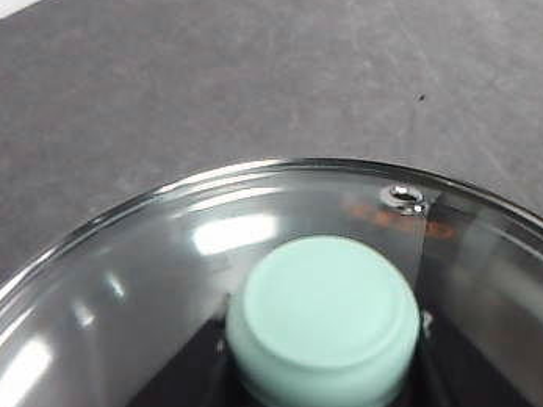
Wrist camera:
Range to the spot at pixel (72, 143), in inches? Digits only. 16.7
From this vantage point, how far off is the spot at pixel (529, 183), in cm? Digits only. 39.4
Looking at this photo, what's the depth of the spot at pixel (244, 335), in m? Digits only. 0.104
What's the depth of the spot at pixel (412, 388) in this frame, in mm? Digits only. 103
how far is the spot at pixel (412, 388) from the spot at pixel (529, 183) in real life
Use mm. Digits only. 319
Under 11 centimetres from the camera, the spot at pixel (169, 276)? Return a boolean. False
